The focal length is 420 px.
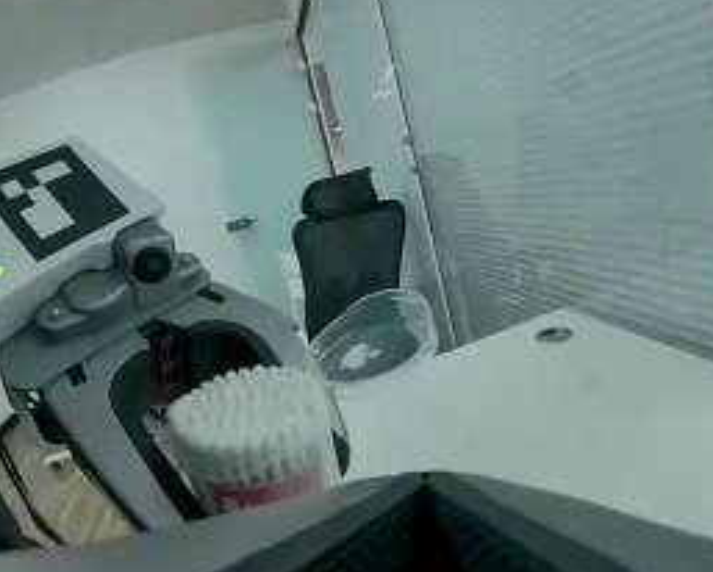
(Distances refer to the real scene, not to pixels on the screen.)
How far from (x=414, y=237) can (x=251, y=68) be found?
234.2cm

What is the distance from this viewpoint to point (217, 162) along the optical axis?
307.7cm

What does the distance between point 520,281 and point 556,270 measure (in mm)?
157

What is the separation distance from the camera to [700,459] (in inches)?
12.25

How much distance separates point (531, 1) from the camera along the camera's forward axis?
57.0 centimetres

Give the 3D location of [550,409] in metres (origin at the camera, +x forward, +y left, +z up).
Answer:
(0.483, -0.239, -0.160)

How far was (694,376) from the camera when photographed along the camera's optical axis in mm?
424

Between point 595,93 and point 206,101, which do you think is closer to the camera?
point 595,93

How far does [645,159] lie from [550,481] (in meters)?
0.434

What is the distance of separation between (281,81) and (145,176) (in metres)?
1.244

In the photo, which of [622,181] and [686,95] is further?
[622,181]

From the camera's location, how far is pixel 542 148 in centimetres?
68.5

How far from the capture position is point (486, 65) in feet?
2.517

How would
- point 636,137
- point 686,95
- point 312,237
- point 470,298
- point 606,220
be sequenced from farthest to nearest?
point 312,237
point 470,298
point 606,220
point 636,137
point 686,95

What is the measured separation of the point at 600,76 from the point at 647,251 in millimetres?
269

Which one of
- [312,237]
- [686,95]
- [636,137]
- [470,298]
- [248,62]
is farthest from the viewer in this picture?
[248,62]

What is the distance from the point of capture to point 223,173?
3091 mm

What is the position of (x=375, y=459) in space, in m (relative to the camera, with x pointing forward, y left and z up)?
(0.504, -0.020, -0.214)

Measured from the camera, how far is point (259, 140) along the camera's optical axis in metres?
3.091

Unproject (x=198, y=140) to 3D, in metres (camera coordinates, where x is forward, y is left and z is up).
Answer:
(3.038, 1.210, 1.069)

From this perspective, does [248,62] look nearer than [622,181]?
No

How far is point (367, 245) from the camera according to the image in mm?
1550

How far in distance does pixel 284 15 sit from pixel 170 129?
1.242 m
